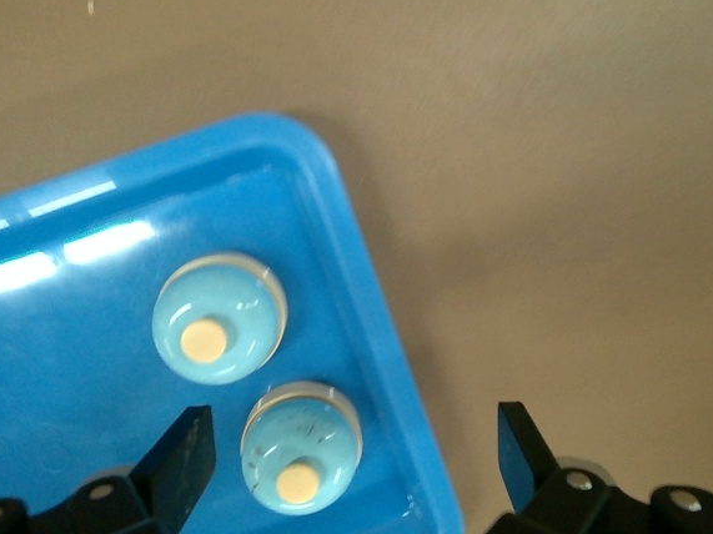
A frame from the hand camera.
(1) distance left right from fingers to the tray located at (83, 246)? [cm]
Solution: Left by 14.4 centimeters
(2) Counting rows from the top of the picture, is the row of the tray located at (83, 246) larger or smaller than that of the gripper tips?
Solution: Smaller
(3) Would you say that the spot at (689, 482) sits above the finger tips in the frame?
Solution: No
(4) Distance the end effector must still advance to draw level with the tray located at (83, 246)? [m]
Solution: 0.088 meters
